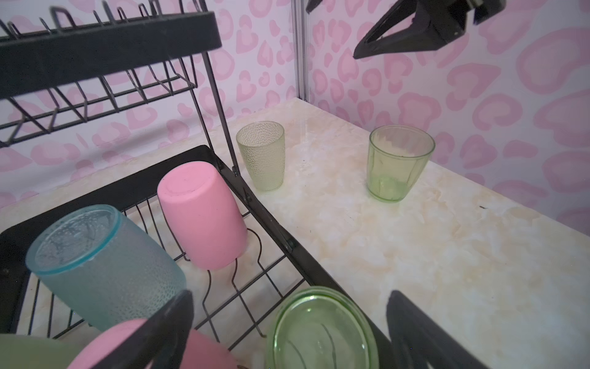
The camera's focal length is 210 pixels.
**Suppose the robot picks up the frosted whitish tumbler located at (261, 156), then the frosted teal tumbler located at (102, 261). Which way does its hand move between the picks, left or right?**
left

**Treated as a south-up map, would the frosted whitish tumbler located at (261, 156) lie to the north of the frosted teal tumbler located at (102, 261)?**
no

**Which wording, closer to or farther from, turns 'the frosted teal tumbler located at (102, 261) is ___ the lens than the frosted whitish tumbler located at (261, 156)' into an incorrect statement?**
farther from

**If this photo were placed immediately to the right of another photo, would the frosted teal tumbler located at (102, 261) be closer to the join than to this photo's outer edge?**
yes

